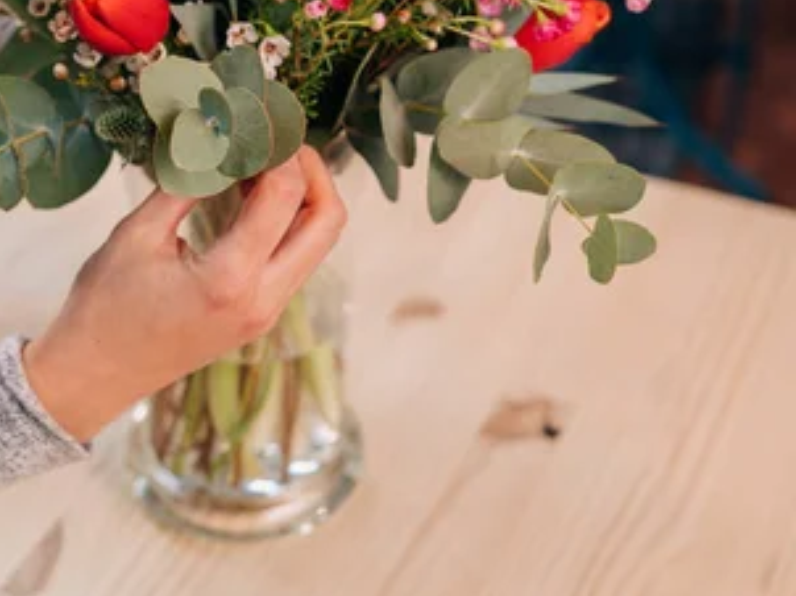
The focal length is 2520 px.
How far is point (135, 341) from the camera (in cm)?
125.2
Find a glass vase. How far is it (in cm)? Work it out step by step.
Location: (254, 420)
Edges: (217, 536), (336, 251)
Size in pixels = √((336 − 217)² + (536 − 251)²) = 309 px
True size ≈ 17.5 cm
Depth = focal length × true size ÷ size in pixels = 2520 × 17.5 ÷ 309 = 142.7 cm
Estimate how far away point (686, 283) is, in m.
1.637
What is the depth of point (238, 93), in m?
1.195
